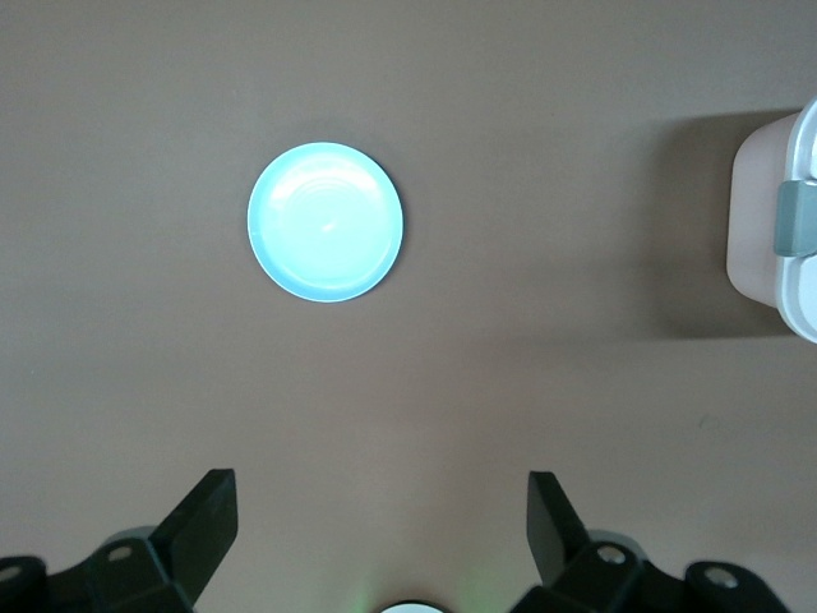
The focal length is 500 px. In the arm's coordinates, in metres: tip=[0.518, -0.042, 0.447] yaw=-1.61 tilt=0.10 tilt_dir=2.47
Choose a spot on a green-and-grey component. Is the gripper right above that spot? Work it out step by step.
Green-and-grey component: at (795, 230)
Going straight down, the gripper lands at: (425, 301)
Offset right in the image: about 0.324 m
Offset up in the image: about 0.082 m
Image right, in the arm's axes = (cos(yaw), sin(yaw)) = (cos(-1.61), sin(-1.61)) = (-0.039, -0.999)
Image up, in the arm's axes = (-sin(yaw), cos(yaw)) = (0.999, -0.039)
Move = offset right * image right + offset up * image up = 0.324 * (-0.039, -0.999) + 0.082 * (0.999, -0.039) = (0.069, -0.327) m
New position = tip + move = (0.518, -0.042) + (0.069, -0.327) = (0.587, -0.369) m
Distance to move = sqrt(0.069^2 + (-0.327)^2) = 0.334 m
Lined up (within 0.02 m)? 0.334 >= 0.02, so no
